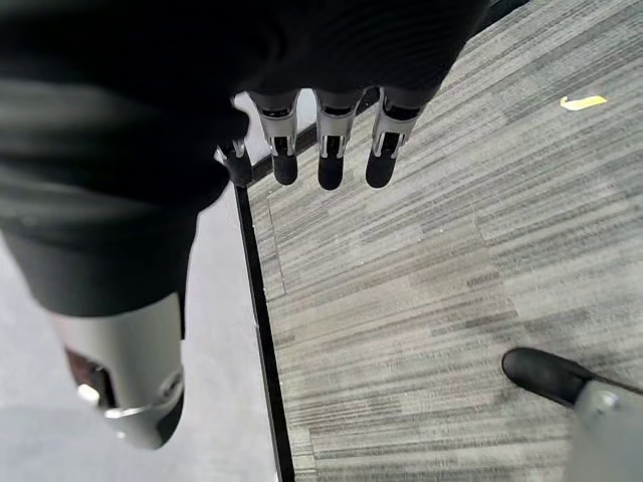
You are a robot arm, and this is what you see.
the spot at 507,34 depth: 628 mm
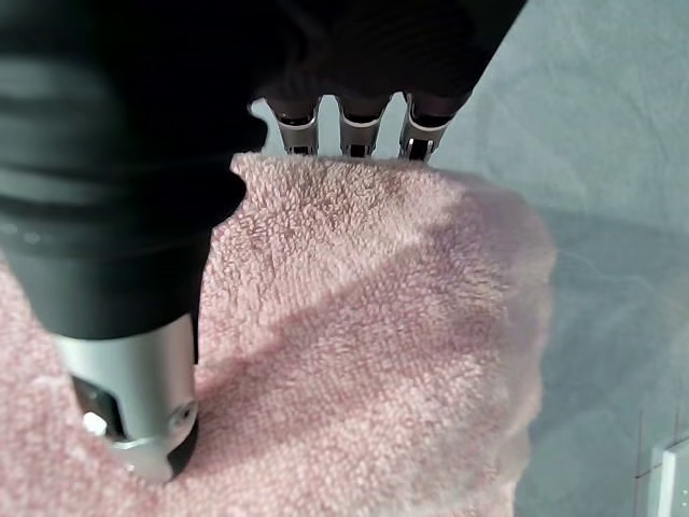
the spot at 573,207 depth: 271 mm
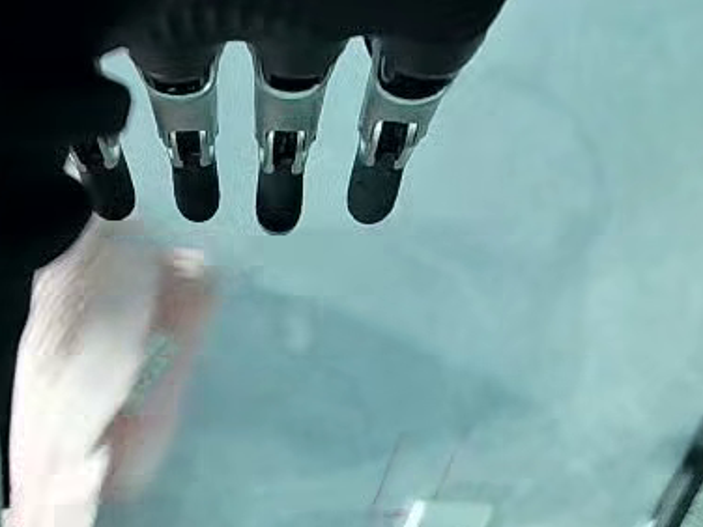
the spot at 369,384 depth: 378 mm
